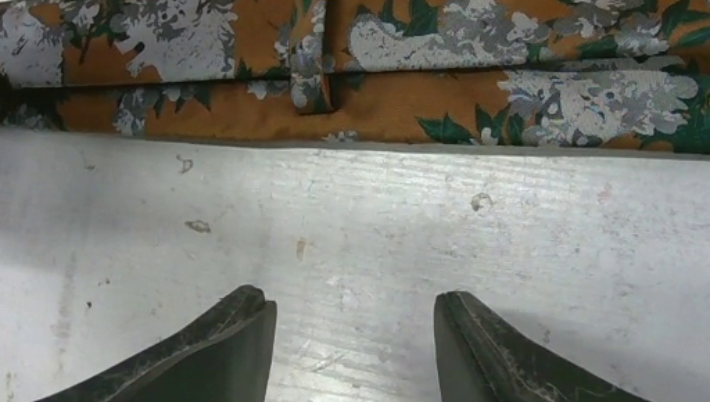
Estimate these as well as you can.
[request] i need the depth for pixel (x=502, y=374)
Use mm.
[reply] The depth is 87 millimetres.
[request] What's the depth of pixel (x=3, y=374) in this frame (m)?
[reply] Approximately 0.25 metres.
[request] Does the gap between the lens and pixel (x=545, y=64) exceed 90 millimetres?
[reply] yes
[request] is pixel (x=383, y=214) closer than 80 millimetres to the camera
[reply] no
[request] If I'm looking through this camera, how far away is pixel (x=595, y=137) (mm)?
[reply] I'd say 168 millimetres.
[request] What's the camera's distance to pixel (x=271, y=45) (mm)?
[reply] It's about 198 millimetres away.
